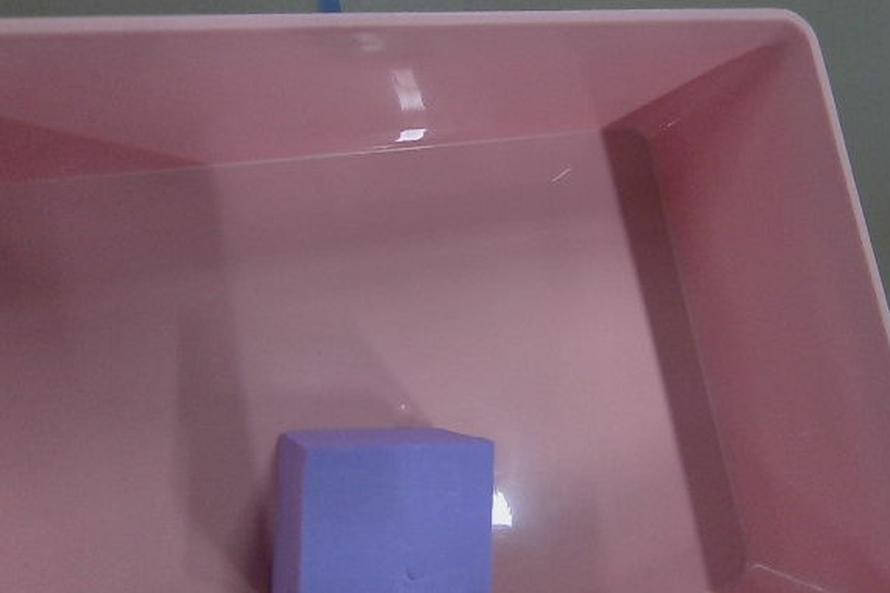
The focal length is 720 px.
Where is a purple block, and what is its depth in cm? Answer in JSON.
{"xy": [381, 508], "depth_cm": 21.6}
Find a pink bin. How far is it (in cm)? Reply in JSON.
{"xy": [568, 238], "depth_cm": 33.5}
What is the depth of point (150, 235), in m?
0.264
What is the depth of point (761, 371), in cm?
32.2
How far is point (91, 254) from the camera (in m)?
0.255
